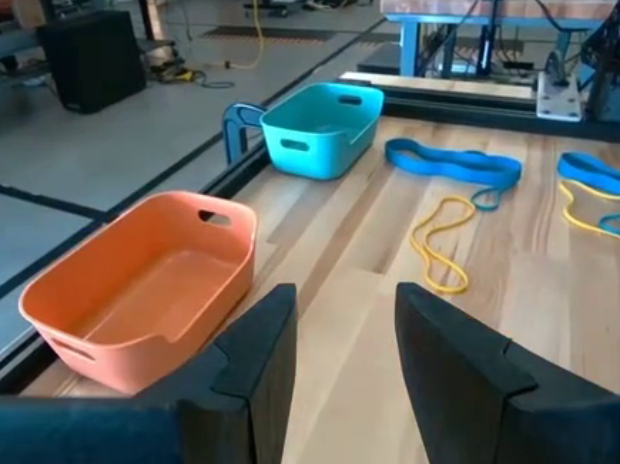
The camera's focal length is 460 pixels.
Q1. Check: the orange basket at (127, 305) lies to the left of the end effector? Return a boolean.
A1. true

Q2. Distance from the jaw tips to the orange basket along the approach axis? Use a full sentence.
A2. The orange basket lies ahead of the gripper tips, along the gripper axis, by 209 mm.

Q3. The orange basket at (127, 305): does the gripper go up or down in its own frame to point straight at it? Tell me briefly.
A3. It's down in the gripper's frame.

